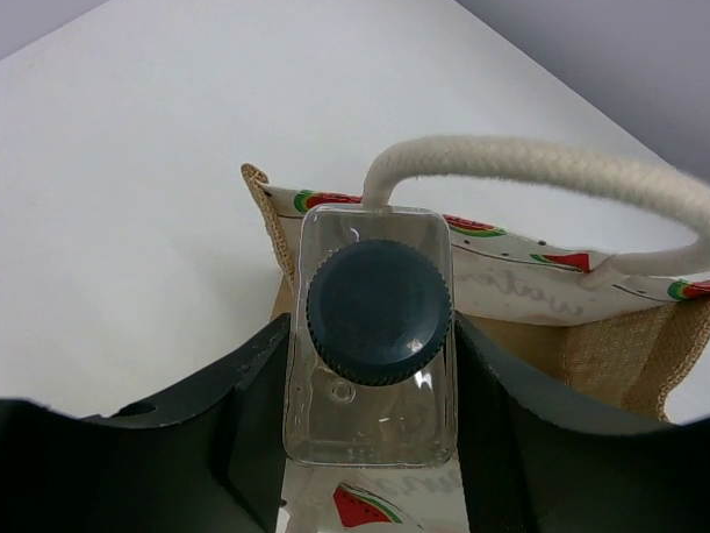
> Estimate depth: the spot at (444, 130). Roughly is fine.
39 cm
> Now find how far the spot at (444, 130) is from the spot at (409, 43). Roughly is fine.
10 cm
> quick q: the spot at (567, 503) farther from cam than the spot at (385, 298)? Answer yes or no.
no
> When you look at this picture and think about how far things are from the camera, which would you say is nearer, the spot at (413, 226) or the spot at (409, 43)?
the spot at (413, 226)
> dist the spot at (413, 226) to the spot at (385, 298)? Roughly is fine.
3 cm
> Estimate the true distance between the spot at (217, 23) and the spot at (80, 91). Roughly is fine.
13 cm
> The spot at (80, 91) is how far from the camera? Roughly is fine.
38 cm
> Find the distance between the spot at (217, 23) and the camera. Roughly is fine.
41 cm
